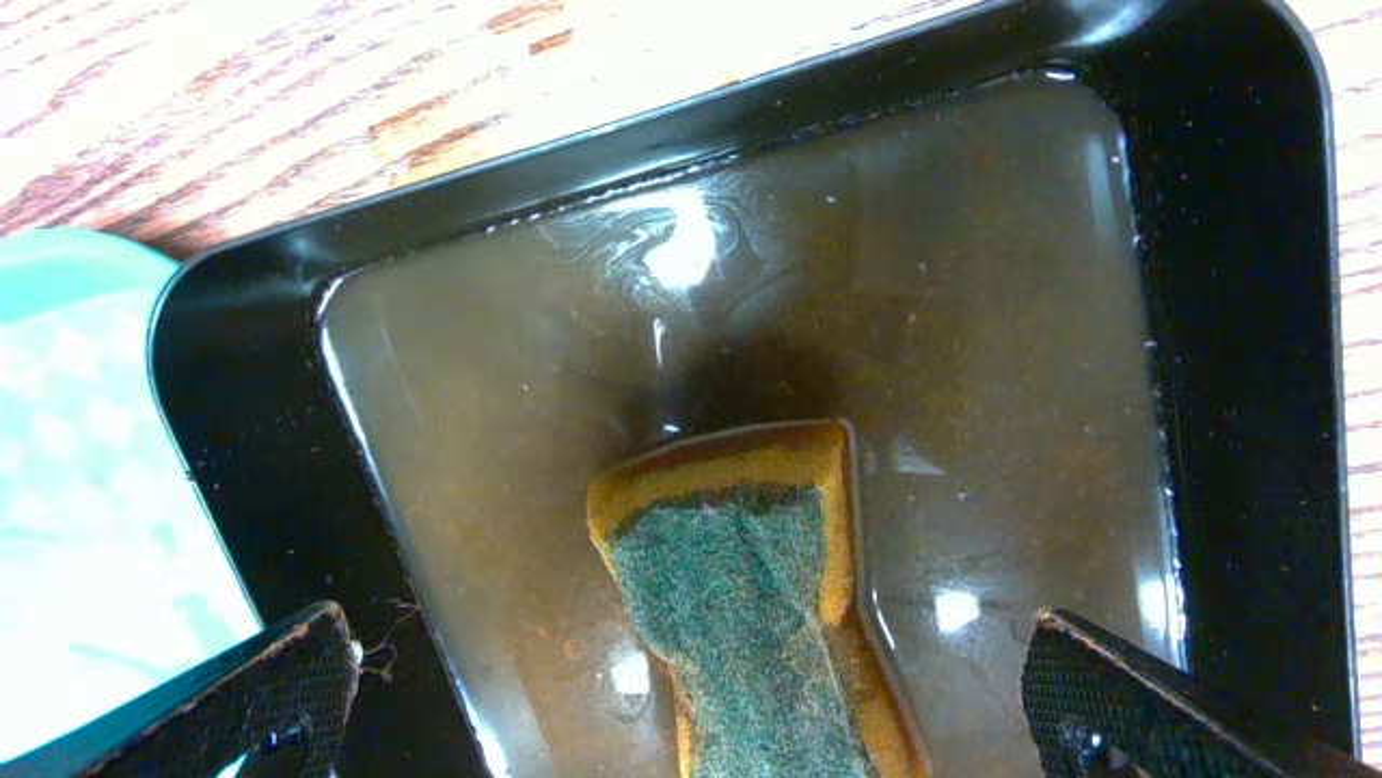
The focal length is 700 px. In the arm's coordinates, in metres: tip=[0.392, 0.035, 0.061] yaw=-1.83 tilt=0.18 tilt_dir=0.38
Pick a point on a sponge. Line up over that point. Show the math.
Sponge: at (722, 515)
Where the gripper would land: (704, 534)
Error right in the image: about 0.003 m
Error up in the image: about 0.004 m
Image right, in the arm's axes = (cos(yaw), sin(yaw)) = (cos(-1.83), sin(-1.83)) = (-0.256, -0.967)
Image up, in the arm's axes = (-sin(yaw), cos(yaw)) = (0.967, -0.256)
Move = error right * image right + error up * image up = 0.003 * (-0.256, -0.967) + 0.004 * (0.967, -0.256) = (0.003, -0.004) m
New position = tip + move = (0.392, 0.035) + (0.003, -0.004) = (0.395, 0.031) m
Length of the move = sqrt(0.003^2 + (-0.004)^2) = 0.005 m
Lined up before the move (within 0.02 m)? 0.005 < 0.02, so yes
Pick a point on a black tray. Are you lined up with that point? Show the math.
Black tray: at (1201, 68)
Where the gripper would land: (704, 534)
Error right in the image: about 0.073 m
Error up in the image: about 0.077 m
Image right, in the arm's axes = (cos(yaw), sin(yaw)) = (cos(-1.83), sin(-1.83)) = (-0.256, -0.967)
Image up, in the arm's axes = (-sin(yaw), cos(yaw)) = (0.967, -0.256)
Move = error right * image right + error up * image up = 0.073 * (-0.256, -0.967) + 0.077 * (0.967, -0.256) = (0.056, -0.090) m
New position = tip + move = (0.392, 0.035) + (0.056, -0.090) = (0.448, -0.055) m
Length of the move = sqrt(0.056^2 + (-0.090)^2) = 0.106 m
Lined up (within 0.02 m)? 0.106 >= 0.02, so no
